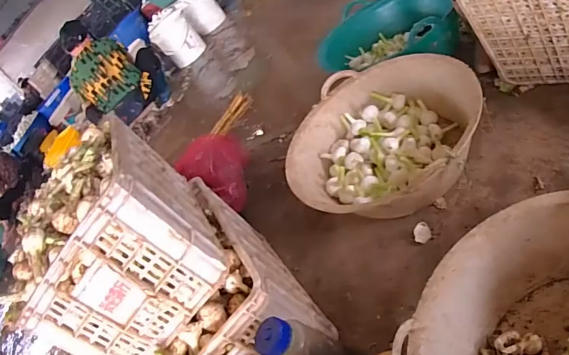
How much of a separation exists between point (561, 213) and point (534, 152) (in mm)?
318

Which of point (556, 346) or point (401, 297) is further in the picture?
point (401, 297)

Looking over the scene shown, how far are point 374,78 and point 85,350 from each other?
1041 mm

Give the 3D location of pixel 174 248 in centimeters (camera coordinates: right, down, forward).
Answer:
(-19.3, 11.4, 73.9)

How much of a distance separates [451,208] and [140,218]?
0.687 metres

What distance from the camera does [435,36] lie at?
4.016ft

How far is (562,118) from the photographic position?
940 mm

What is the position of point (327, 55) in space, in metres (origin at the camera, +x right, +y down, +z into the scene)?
(0.146, -0.471, 1.638)

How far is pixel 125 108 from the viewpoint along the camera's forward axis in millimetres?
2549

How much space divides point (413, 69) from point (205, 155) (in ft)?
2.120

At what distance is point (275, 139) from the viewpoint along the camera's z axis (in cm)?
174.6

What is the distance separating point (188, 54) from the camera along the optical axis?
327.6cm

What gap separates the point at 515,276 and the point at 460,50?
1020 mm

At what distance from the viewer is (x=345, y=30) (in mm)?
1647

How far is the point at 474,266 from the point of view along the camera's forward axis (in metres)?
0.703

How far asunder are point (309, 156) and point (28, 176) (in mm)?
5533

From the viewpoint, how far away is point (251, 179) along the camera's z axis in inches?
61.86

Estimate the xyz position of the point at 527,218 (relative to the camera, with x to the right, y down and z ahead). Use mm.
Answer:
(420, 63, 679)

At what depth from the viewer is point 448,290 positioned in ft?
2.255
